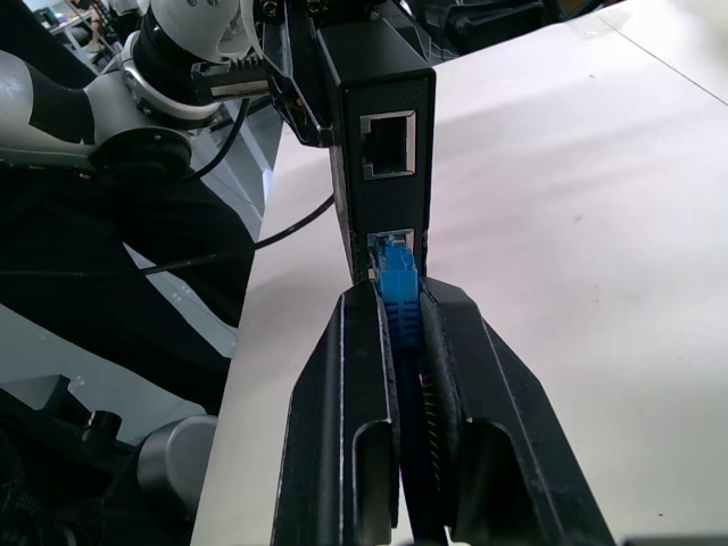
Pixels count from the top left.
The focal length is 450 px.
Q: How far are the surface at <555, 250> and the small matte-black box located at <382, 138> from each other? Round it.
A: Approx. 8 inches.
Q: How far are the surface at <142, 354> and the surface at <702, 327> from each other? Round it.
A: Approx. 32 inches.
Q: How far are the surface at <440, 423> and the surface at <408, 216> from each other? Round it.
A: Approx. 2 inches.
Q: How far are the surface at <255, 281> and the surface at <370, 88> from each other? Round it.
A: Approx. 11 inches.
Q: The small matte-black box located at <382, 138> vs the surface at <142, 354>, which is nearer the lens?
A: The small matte-black box located at <382, 138>.
